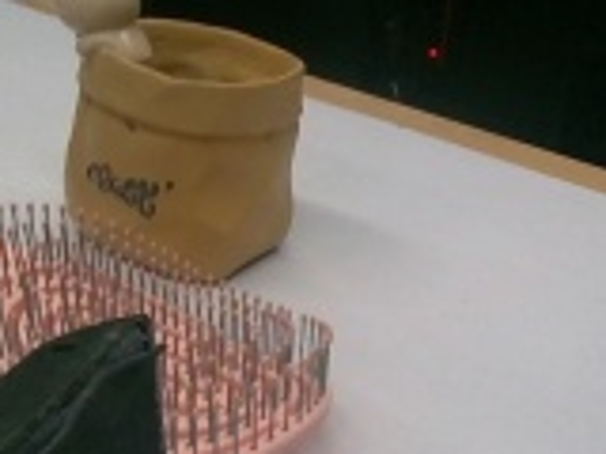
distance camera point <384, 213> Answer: 38.9 centimeters
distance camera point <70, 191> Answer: 32.9 centimeters
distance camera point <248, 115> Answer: 28.9 centimeters
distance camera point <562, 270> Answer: 35.1 centimeters
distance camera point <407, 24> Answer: 200.6 centimeters
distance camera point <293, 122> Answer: 30.9 centimeters
